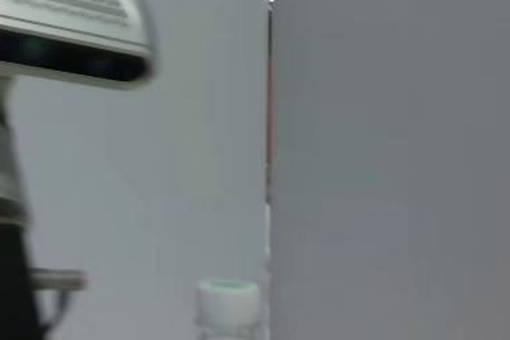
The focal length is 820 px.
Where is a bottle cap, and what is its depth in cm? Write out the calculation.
Position in the image: (227, 302)
Opposite edges: (196, 302), (260, 302)
Apparent size = 260 − 196 = 64 px
Actual size ≈ 3.1 cm
Distance from the camera = focal length × actual size / apparent size = 820 × 3.1 / 64 = 39.7 cm
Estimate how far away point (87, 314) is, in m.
0.854
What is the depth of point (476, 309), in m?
0.638
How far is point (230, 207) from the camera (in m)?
0.918
